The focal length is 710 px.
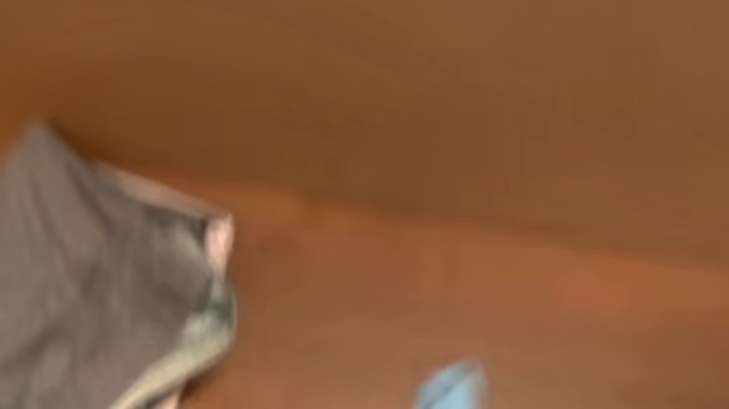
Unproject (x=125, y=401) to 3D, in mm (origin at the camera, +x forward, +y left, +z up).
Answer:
(509, 180, -148)

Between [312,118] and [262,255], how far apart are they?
15.1 cm

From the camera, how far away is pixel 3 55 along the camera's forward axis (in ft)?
2.063

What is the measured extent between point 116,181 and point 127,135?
50mm

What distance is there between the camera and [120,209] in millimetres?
570

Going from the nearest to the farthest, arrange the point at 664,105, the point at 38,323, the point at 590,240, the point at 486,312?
the point at 38,323 → the point at 664,105 → the point at 486,312 → the point at 590,240

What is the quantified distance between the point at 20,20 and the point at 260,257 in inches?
12.37

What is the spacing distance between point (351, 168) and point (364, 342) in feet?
0.573

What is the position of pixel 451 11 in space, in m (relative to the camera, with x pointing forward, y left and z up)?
(0.550, -0.063, 0.145)

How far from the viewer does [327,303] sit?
68.9 centimetres

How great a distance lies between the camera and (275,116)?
0.665 metres

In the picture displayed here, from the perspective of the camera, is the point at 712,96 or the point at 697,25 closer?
the point at 697,25

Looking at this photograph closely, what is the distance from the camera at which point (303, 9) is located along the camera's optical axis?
559 millimetres

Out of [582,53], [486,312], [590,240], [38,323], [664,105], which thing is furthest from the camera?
[590,240]

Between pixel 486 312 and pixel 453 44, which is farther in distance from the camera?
pixel 486 312

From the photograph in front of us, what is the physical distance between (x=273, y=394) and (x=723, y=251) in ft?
1.601

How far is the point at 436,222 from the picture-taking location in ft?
2.523

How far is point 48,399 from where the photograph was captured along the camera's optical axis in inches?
19.94

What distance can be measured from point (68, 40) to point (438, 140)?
0.348m

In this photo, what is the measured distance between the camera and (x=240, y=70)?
62.0 cm

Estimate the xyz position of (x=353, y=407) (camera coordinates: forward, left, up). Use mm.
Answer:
(627, 11, -181)

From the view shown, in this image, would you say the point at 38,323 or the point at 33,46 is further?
the point at 33,46

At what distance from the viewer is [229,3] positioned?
558mm
